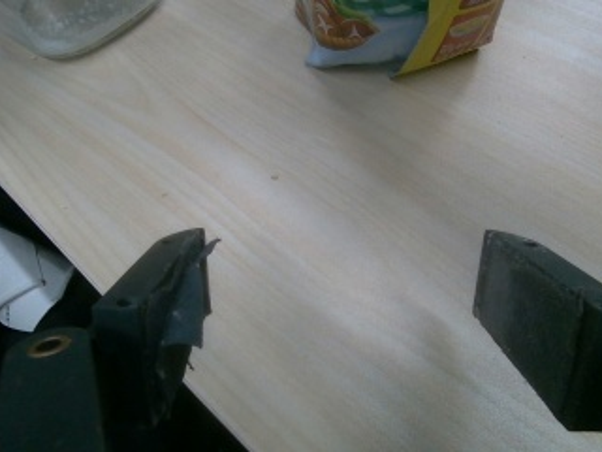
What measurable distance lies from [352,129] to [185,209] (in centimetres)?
7.0

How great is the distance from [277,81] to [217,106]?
0.090 feet

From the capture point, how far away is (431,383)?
0.113m

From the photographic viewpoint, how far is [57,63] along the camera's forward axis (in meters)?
0.193

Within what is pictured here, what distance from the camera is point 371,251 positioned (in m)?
0.133

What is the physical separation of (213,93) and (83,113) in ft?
0.189

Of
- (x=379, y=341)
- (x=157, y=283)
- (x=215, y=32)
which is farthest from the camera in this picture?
(x=215, y=32)

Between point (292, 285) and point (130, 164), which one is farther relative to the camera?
point (130, 164)

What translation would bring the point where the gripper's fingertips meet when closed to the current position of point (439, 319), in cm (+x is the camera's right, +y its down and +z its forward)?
(3.1, 1.9, 0.8)

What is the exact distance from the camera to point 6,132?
176 mm

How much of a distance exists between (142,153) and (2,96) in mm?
84

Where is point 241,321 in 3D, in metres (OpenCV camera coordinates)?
(-0.018, 0.029, 0.126)

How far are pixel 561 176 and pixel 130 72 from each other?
18.1 cm

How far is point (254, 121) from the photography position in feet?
0.537

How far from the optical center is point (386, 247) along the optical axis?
133 mm

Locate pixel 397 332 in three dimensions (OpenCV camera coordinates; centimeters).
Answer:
(2.9, 3.1, 12.0)

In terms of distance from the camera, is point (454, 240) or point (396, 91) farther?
point (396, 91)

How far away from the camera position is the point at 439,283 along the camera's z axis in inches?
4.94

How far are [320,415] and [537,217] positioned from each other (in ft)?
0.307

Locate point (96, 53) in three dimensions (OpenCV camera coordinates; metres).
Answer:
(-0.097, -0.082, 0.193)

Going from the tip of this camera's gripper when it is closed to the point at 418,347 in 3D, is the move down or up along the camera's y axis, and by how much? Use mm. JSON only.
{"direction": "down", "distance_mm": 26}

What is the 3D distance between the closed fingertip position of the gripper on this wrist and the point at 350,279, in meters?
0.020

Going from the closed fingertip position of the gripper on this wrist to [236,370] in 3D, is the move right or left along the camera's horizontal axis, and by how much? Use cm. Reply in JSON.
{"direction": "left", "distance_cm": 2.9}

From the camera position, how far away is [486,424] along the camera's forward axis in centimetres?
10.7

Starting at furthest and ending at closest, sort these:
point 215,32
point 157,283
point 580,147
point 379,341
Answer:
point 215,32 → point 580,147 → point 379,341 → point 157,283

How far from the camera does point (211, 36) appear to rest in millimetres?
190

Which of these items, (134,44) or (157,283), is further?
(134,44)
